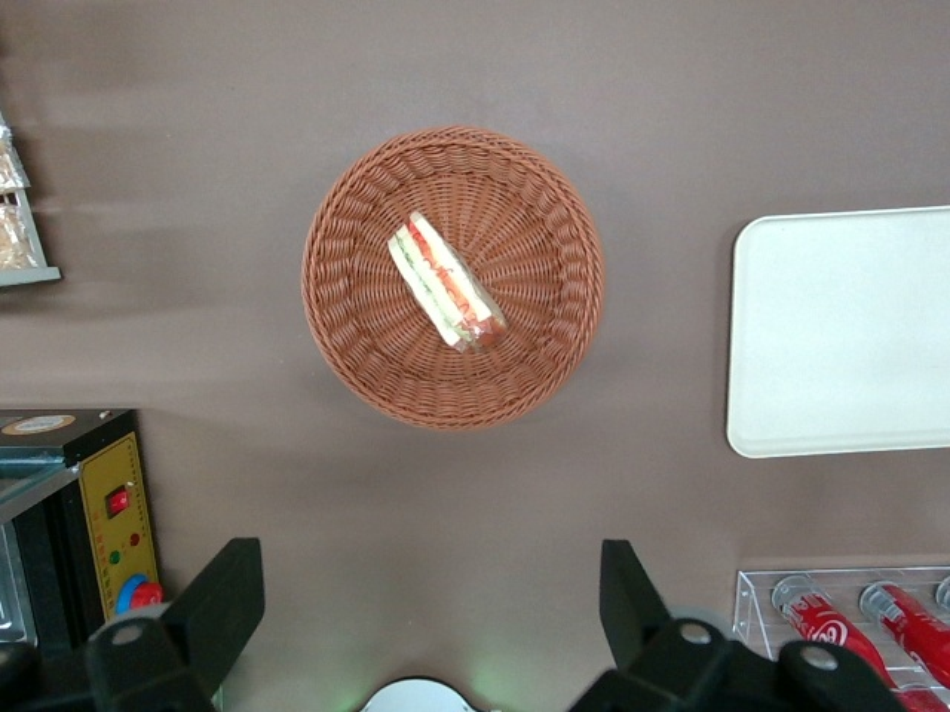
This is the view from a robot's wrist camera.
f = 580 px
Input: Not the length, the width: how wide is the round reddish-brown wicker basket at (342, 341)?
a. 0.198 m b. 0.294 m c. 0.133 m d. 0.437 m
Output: b
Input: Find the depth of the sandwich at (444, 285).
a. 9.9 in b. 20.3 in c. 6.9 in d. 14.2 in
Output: b
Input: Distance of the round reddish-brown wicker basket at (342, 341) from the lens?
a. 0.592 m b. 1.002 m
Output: a
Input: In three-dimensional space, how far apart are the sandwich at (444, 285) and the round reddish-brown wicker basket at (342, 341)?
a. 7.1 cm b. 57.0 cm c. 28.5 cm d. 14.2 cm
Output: d
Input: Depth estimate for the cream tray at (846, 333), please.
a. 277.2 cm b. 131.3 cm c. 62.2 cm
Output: c
